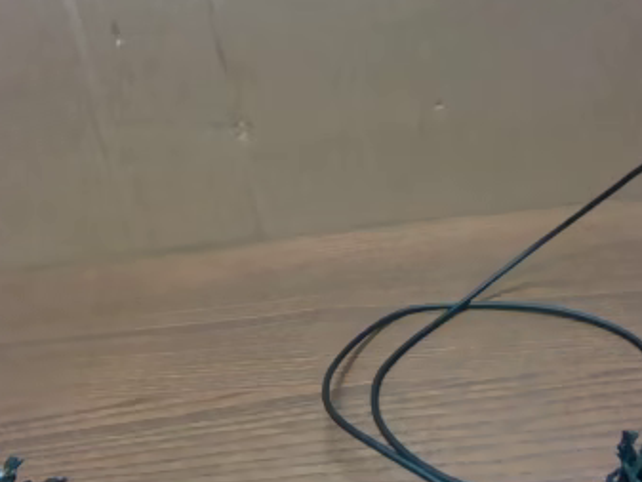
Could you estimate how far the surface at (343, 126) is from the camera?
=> The depth is 23.8 inches.
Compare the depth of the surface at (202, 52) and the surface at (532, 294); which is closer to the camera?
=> That's the surface at (532, 294).
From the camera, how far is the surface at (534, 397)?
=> 14.5 inches from the camera.
